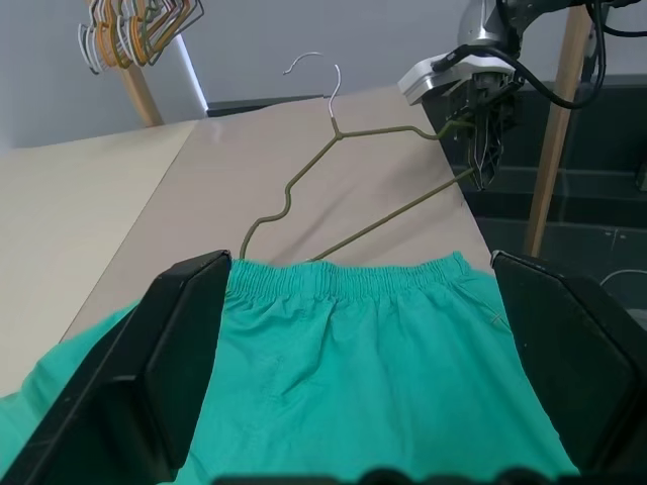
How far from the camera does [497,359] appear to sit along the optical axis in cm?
23.6

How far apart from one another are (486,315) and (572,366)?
0.652 feet

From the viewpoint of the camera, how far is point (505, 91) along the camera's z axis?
354 mm

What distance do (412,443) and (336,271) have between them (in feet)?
0.43

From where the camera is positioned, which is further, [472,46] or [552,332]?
[472,46]

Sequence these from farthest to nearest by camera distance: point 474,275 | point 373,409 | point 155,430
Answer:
point 474,275 → point 373,409 → point 155,430

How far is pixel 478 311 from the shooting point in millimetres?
266

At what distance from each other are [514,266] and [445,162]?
390 millimetres

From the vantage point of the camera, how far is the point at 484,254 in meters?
0.34

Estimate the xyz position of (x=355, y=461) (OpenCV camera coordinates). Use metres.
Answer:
(0.019, 0.121, 0.215)

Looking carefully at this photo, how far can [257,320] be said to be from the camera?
28.6 cm

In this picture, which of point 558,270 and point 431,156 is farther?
point 431,156

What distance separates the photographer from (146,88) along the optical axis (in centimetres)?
72.3

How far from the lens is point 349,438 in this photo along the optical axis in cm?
22.6

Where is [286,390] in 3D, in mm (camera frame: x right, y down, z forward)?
(-22, 96, 254)

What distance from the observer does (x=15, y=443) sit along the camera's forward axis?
0.804 feet

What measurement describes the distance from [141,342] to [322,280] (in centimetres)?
23.7

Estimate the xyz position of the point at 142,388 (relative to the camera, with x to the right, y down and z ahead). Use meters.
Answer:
(-0.027, 0.023, 0.060)

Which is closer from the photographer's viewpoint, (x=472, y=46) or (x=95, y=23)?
(x=472, y=46)

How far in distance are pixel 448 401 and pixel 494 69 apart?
282 mm

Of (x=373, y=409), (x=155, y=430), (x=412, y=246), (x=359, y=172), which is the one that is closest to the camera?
(x=155, y=430)

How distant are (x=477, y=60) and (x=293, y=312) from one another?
10.62 inches

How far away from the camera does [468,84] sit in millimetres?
360
